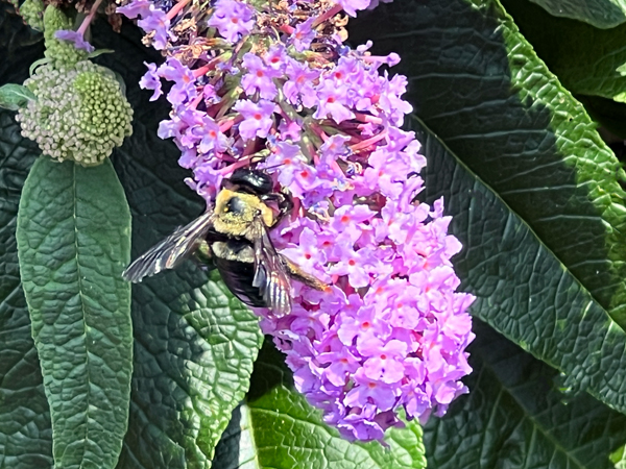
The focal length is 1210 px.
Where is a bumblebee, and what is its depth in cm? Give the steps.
Pixel: (235, 244)
Edge pixels: (139, 256), (327, 286)
Span in the image = sqrt((327 - 139)^2 + (286 - 256)^2) = 190 px
Actual span ≈ 3.0 cm
Distance = focal length * actual span / span in the image = 1210 * 3.0 / 190 = 19.1 cm
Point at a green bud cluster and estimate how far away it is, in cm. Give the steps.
Pixel: (76, 113)
Edge pixels: (24, 83), (131, 130)
Span in the image = sqrt((131 - 24)^2 + (130 - 83)^2) = 117 px
Actual span ≈ 2.1 cm
Distance = focal length * actual span / span in the image = 1210 * 2.1 / 117 = 21.7 cm
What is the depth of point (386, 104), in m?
0.187
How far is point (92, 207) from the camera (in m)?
0.219
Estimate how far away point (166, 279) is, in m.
0.245
